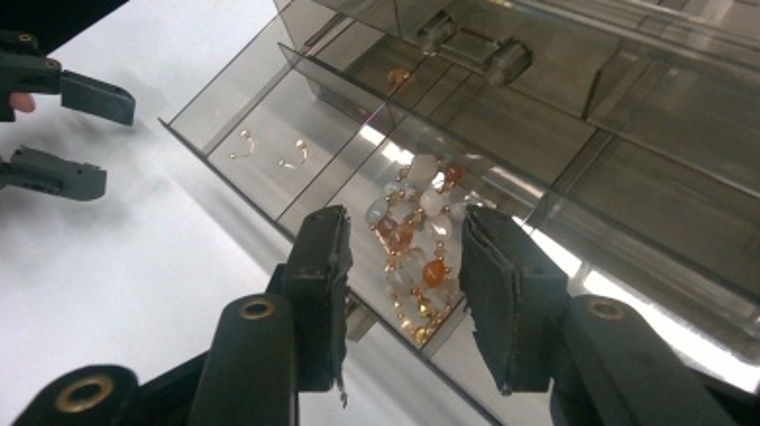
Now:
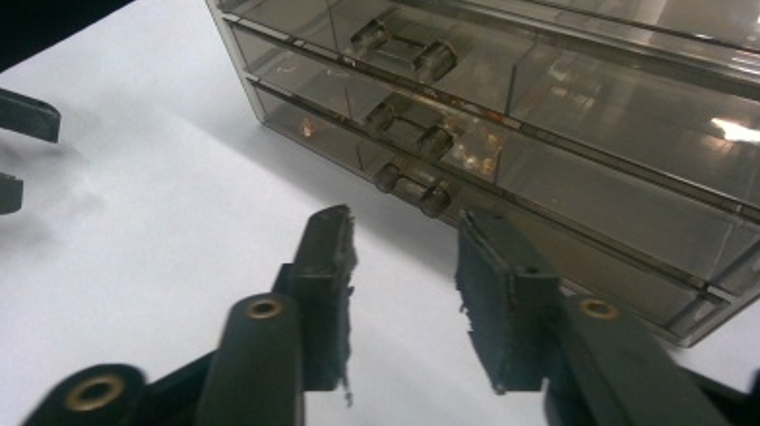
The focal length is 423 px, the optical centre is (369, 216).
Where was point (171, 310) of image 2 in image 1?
[238, 287]
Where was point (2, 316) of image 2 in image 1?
[94, 283]
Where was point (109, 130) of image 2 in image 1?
[173, 103]
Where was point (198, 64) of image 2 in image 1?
[254, 31]
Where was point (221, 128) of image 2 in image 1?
[279, 102]
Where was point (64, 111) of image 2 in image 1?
[133, 87]
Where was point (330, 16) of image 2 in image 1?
[394, 0]
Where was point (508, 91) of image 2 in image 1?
[589, 95]
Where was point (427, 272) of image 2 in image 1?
hidden
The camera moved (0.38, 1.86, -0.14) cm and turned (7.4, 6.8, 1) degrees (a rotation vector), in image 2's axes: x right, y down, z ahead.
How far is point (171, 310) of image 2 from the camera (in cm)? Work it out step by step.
In image 1: (238, 287)
Lens distortion: small
Corrected for the turn = (238, 287) rotated by (-7.4, -6.8, -1) degrees = (177, 353)
Disparity in y = 353 − 310 = 43 px
Pixels from centre = 353 − 216 = 137 px
Depth = (focal length × move down − pixels from centre × move ahead) / disparity = (423 × 1.86 − 137 × (-0.14)) / 43 = (786.78 − (-19.18)) / 43 = 805.96 / 43 = 18.7 cm
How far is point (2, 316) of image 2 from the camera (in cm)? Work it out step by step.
In image 1: (94, 283)
Lens distortion: small
Corrected for the turn = (94, 283) rotated by (-7.4, -6.8, -1) degrees = (7, 356)
Disparity in y = 356 − 316 = 40 px
Pixels from centre = 356 − 216 = 140 px
Depth = (focal length × move down − pixels from centre × move ahead) / disparity = (423 × 1.86 − 140 × (-0.14)) / 40 = (786.78 − (-19.6)) / 40 = 806.38 / 40 = 20.2 cm
